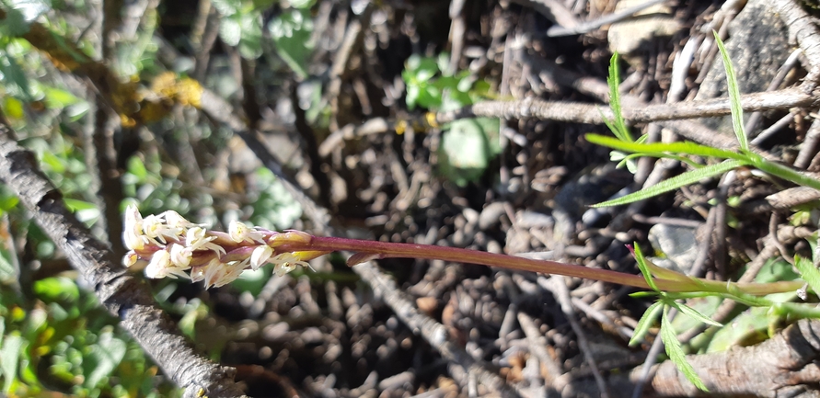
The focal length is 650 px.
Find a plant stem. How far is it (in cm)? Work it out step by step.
Position in the image: (526, 266)
Opposite edges: (280, 247), (799, 288)
Span in the image = sqrt((799 - 280)^2 + (288 - 247)^2) = 521 px
Real span: about 11.7 cm
Distance = focal length * real span / span in the image = 650 * 11.7 / 521 = 14.6 cm
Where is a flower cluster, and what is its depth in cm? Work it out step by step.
Position in the image: (207, 248)
Opposite edges: (122, 239), (321, 254)
Span in the image = sqrt((321 - 122)^2 + (254 - 239)^2) = 200 px
Real span: about 4.0 cm
Distance = focal length * real span / span in the image = 650 * 4.0 / 200 = 13.0 cm
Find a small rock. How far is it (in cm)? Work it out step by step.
Position in the image: (675, 246)
Opposite edges: (655, 225), (692, 265)
Span in the image = sqrt((692 - 655)^2 + (265 - 225)^2) = 54 px
Real span: about 1.6 cm
Distance = focal length * real span / span in the image = 650 * 1.6 / 54 = 19.3 cm
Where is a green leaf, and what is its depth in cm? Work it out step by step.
Position in the image: (664, 147)
Opposite edges: (586, 140), (746, 156)
Span in the image = sqrt((746 - 586)^2 + (156 - 140)^2) = 161 px
Real span: about 2.8 cm
Distance = focal length * real span / span in the image = 650 * 2.8 / 161 = 11.3 cm
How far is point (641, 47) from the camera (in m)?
0.203
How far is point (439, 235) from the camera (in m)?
0.274
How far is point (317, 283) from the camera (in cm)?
29.1
